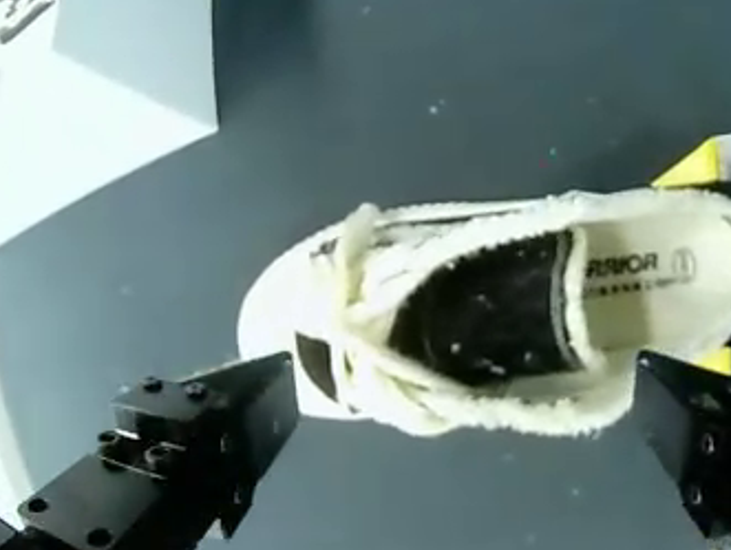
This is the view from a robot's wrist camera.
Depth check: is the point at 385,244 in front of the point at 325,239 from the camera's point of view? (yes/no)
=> yes
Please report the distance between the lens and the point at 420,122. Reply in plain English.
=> The camera is separated from the point at 420,122 by 24.5cm.
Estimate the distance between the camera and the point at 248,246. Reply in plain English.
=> The distance between the lens and the point at 248,246 is 27.9cm.
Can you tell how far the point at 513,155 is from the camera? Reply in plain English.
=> The distance between the camera and the point at 513,155 comes out to 23.0cm.
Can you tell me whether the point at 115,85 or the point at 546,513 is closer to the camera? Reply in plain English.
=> For the point at 115,85 versus the point at 546,513, closer to the camera is the point at 115,85.
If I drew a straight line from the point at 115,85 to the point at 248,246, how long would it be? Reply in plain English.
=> The Euclidean distance from the point at 115,85 to the point at 248,246 measures 12.4cm.
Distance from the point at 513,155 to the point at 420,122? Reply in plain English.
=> distance from the point at 420,122 to the point at 513,155 is roughly 5.4cm
